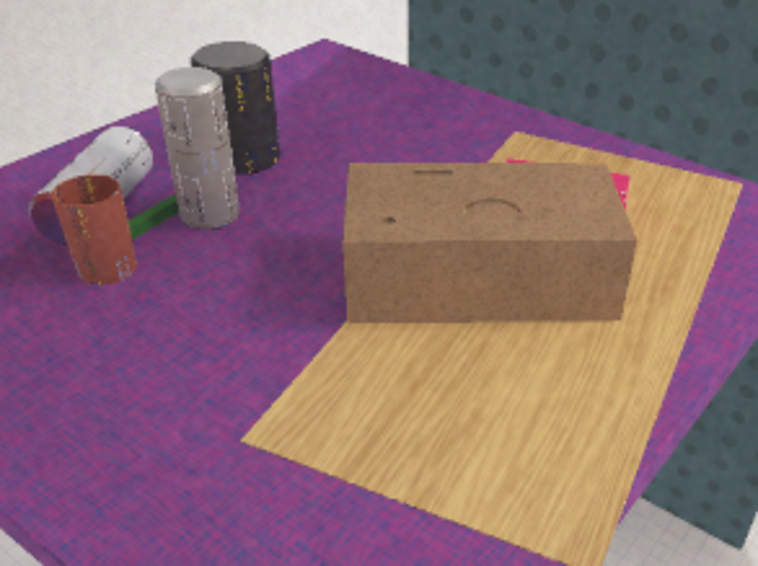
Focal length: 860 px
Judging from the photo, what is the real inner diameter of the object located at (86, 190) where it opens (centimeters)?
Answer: 4.8 cm
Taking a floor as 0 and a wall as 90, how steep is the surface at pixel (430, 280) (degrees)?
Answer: 90°
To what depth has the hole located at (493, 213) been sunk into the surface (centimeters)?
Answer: 0.4 cm
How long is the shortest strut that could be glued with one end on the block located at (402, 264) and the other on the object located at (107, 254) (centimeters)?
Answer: 17.9 cm
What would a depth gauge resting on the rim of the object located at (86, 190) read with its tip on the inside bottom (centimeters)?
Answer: 7.3 cm
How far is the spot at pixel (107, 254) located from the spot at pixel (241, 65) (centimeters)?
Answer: 22.4 cm
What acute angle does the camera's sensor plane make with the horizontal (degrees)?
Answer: 54°
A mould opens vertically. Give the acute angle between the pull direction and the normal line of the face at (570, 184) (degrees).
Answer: 0°
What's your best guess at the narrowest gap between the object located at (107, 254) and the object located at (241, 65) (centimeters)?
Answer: 15.0 cm
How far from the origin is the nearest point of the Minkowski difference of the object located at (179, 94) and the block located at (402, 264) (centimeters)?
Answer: 11.1 cm
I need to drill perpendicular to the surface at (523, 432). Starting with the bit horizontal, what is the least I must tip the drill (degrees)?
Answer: 90°
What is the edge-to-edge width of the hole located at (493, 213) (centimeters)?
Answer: 4.6 cm
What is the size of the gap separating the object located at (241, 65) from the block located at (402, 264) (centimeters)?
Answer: 15.5 cm
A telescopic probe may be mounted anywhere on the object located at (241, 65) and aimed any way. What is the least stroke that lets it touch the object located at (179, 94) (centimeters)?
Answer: 5.0 cm
